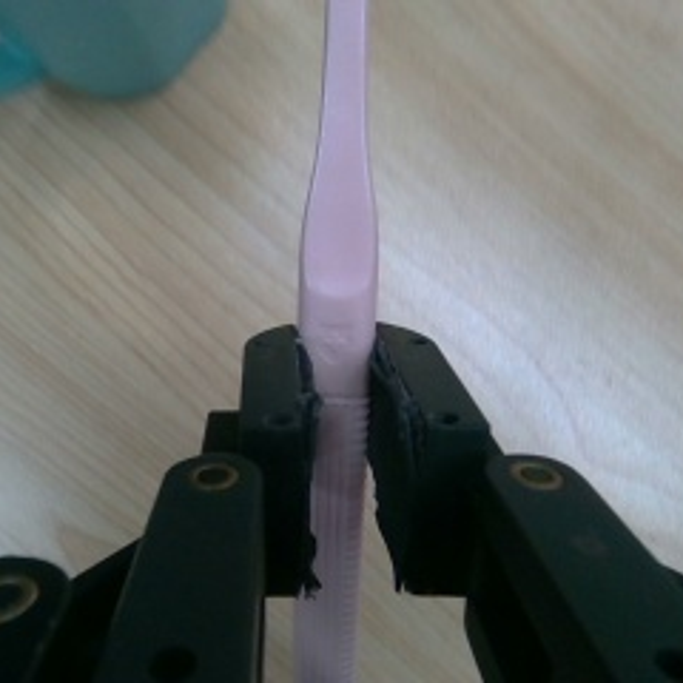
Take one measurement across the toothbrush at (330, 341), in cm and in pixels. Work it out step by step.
True size ≈ 1.0 cm
Endpoints: (302, 341), (370, 341)
Apparent size = 370 − 302 = 68 px
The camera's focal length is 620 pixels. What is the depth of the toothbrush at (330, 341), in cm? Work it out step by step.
Depth = focal length × true size / apparent size = 620 × 1.0 / 68 = 9.1 cm
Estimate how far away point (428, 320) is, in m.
0.188
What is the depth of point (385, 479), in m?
0.086
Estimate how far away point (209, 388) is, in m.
0.191
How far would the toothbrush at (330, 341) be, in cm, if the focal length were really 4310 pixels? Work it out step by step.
Depth = focal length × true size / apparent size = 4310 × 1.0 / 68 = 63.4 cm
